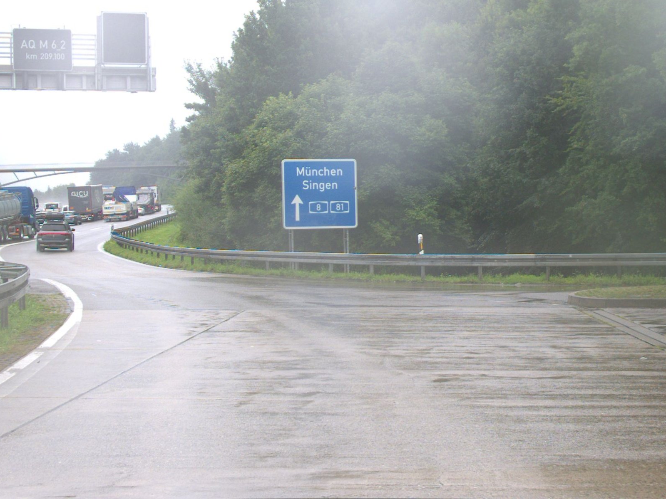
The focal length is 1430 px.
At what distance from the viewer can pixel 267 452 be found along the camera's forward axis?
9.29 meters

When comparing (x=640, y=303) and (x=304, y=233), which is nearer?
(x=640, y=303)

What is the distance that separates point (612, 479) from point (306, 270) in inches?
1408

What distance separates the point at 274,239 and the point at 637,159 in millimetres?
13642

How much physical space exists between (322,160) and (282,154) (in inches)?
221

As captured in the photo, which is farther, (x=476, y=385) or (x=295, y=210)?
(x=295, y=210)

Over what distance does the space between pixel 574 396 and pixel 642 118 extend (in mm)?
37754

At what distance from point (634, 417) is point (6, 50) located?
3556cm

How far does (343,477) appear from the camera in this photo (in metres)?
8.38

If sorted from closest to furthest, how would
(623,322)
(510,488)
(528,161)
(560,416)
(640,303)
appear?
(510,488) → (560,416) → (623,322) → (640,303) → (528,161)

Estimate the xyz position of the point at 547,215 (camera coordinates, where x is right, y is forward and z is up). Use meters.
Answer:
(8.76, 58.19, 1.38)

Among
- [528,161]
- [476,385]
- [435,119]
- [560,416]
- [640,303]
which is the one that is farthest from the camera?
[528,161]

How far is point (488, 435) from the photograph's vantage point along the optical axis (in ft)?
33.1

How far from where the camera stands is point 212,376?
13.9 meters

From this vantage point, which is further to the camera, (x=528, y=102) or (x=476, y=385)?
(x=528, y=102)

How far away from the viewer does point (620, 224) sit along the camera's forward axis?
181ft

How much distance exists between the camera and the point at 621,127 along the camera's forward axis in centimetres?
5223

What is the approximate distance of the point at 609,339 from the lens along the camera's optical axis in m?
18.3

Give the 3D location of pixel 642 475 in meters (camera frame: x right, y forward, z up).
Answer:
(1.84, 8.49, -1.34)

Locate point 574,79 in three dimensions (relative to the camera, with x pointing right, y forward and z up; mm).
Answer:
(9943, 58633, 6962)

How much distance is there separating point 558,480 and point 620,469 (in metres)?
0.64

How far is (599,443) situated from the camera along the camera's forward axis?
9.87 m

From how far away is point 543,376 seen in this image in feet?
45.3
